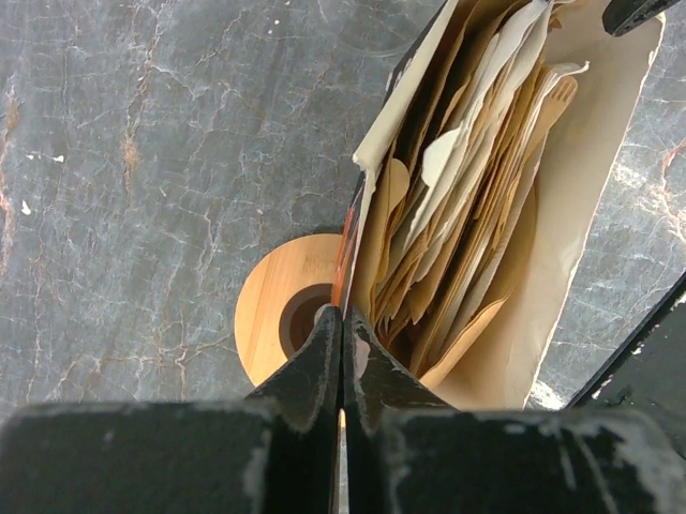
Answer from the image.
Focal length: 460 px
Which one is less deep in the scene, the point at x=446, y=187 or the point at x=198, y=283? Pretty sure it's the point at x=446, y=187.
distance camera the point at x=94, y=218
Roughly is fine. That's 33 cm.
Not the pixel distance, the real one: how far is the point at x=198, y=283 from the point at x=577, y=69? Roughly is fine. 27 cm or so.
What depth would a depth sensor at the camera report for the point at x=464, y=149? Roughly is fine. It's about 13 cm away.
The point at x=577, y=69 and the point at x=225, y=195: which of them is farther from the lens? The point at x=225, y=195 is further.
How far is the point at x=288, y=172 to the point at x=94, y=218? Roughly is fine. roughly 15 cm
